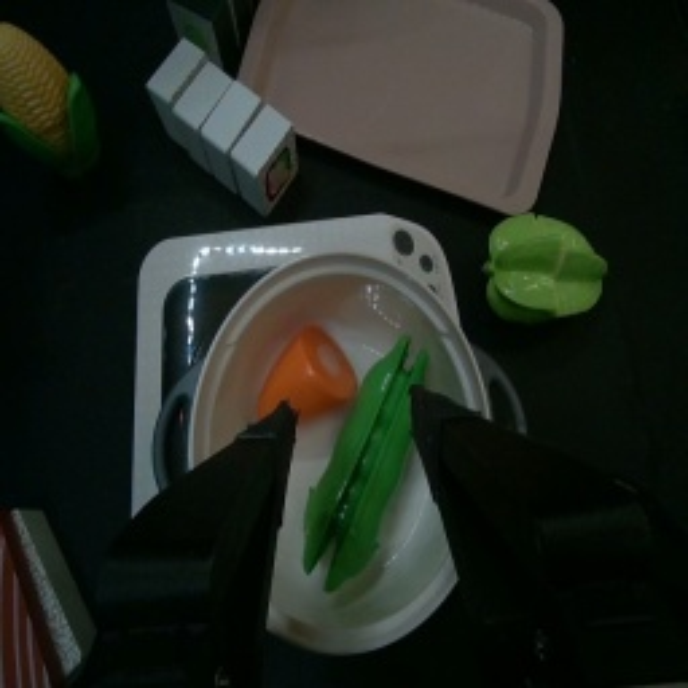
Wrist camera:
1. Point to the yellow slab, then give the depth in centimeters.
not in the image
